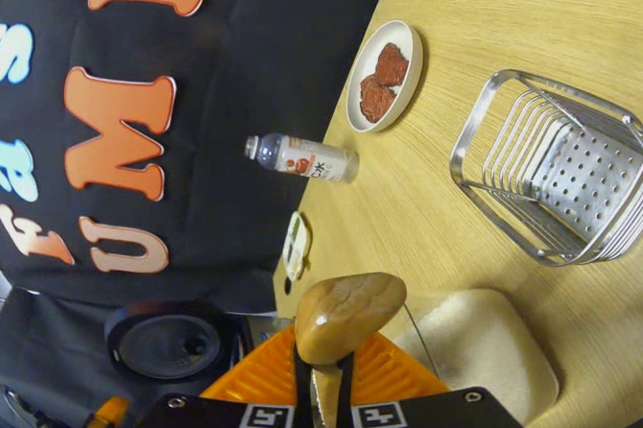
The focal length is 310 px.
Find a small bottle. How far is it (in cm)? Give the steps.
Location: (285, 154)
Endpoints: (246, 145), (356, 168)
Size in the image = √((356 − 246)² + (168 − 145)²) = 112 px
True size ≈ 18.5 cm
Distance = focal length × true size ÷ size in the image = 310 × 18.5 ÷ 112 = 51.2 cm
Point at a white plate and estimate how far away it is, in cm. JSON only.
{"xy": [396, 35], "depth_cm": 42.0}
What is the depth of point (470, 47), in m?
0.284
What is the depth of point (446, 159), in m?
0.312
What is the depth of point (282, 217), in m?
0.912
